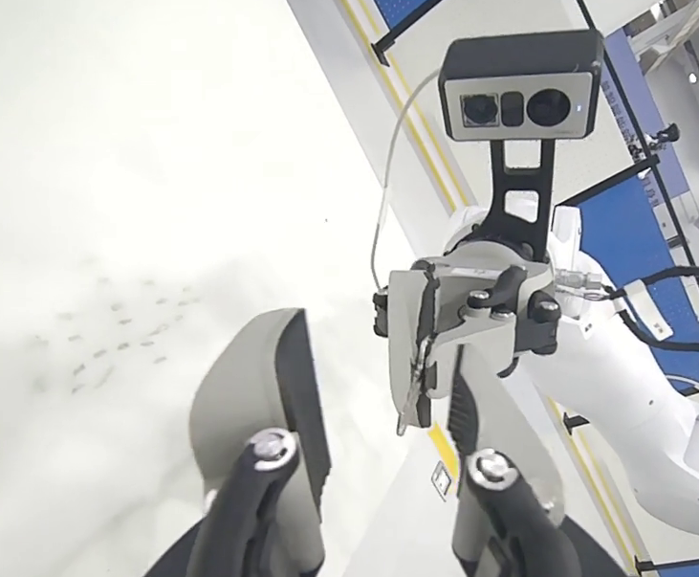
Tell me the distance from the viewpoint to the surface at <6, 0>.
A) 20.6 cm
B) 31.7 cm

B

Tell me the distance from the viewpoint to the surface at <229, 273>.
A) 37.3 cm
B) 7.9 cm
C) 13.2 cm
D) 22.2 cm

A

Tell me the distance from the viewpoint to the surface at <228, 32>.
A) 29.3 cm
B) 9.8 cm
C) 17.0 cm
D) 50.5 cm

D

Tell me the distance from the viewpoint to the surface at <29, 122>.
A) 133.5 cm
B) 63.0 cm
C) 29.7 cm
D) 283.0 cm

C

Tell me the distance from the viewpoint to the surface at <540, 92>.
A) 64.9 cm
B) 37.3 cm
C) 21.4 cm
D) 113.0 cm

C

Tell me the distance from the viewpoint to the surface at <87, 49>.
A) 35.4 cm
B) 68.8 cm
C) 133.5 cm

A

